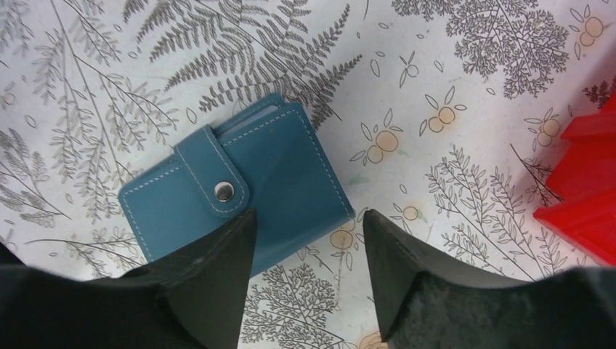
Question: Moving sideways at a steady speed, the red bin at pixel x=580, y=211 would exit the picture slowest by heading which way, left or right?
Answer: left

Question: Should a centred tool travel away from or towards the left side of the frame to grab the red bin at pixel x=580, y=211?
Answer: away from

